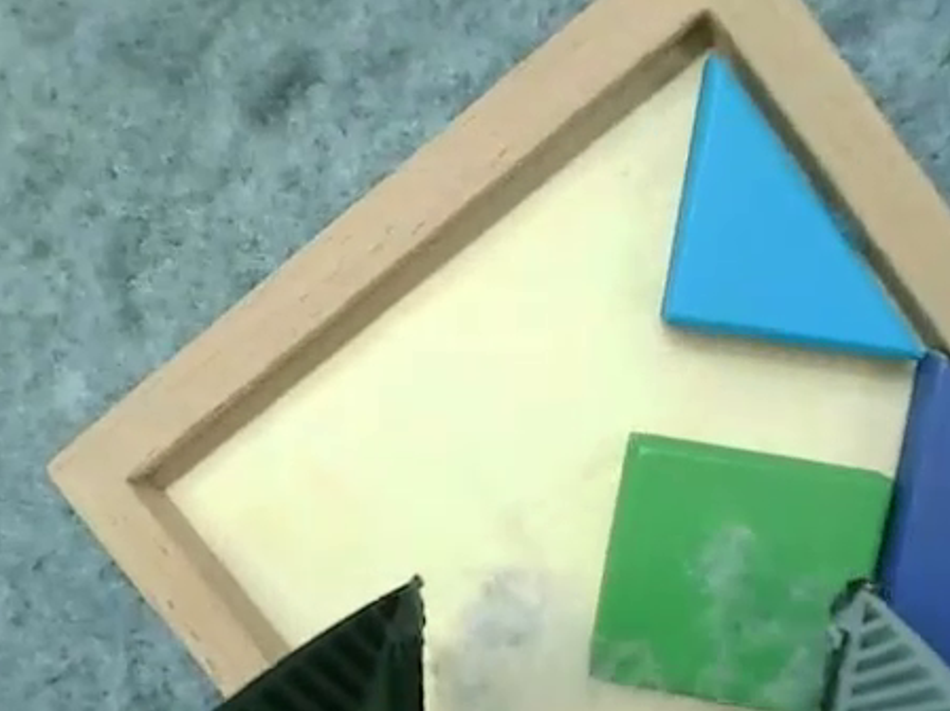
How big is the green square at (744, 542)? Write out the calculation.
Physical size ≈ 3.5 cm
Endpoints: (715, 701), (761, 453)
Size in the image = sqrt((761 - 715)^2 + (701 - 453)^2) = 252 px
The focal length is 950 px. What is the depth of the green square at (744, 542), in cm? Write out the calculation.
Depth = focal length * physical size / size in the image = 950 * 3.5 / 252 = 13.2 cm
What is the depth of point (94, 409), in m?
0.15
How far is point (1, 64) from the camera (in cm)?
13.9
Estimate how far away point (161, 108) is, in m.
0.14
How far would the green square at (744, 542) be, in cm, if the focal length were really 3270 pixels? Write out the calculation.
Depth = focal length * physical size / size in the image = 3270 * 3.5 / 252 = 45.4 cm
